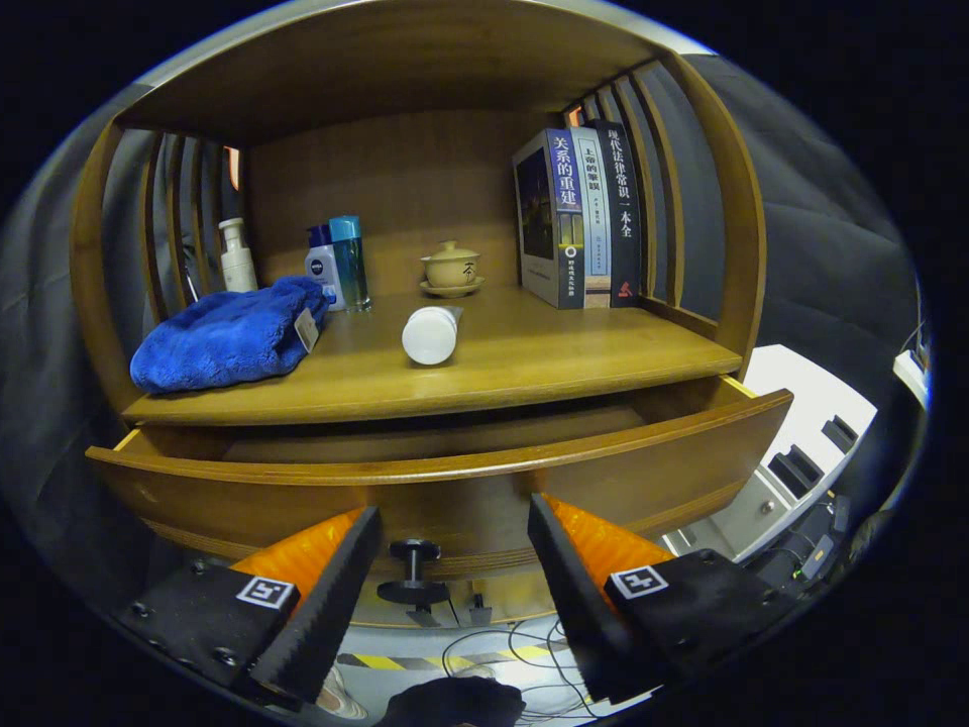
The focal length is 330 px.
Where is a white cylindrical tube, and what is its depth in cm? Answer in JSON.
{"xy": [432, 334], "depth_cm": 22.8}
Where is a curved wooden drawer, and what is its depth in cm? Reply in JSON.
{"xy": [440, 484], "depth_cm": 13.3}
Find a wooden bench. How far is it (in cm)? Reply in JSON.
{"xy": [561, 353], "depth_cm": 24.2}
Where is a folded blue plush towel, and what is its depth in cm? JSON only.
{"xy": [229, 338], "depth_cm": 22.1}
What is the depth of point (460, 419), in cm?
37.5
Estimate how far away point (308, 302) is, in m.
0.320
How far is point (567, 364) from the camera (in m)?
0.226
